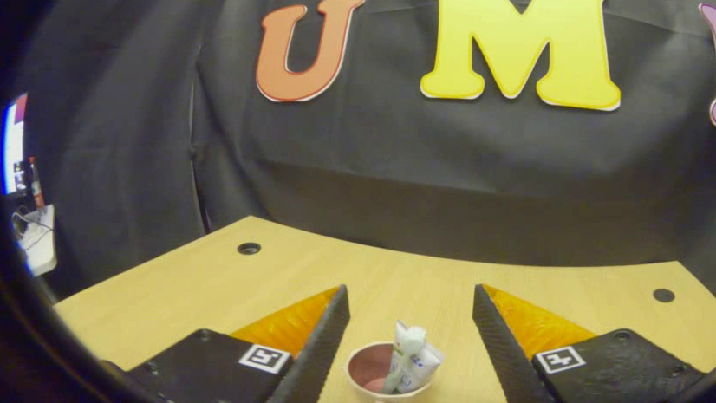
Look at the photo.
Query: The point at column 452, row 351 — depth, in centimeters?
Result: ~31.4 cm
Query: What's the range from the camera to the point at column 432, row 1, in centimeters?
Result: ~40.6 cm
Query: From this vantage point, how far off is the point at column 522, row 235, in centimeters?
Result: ~46.3 cm
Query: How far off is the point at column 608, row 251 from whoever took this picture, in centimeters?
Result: ~38.2 cm
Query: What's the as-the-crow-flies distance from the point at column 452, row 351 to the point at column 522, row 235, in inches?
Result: ~11.5 in
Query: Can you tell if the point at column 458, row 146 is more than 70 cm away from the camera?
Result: No
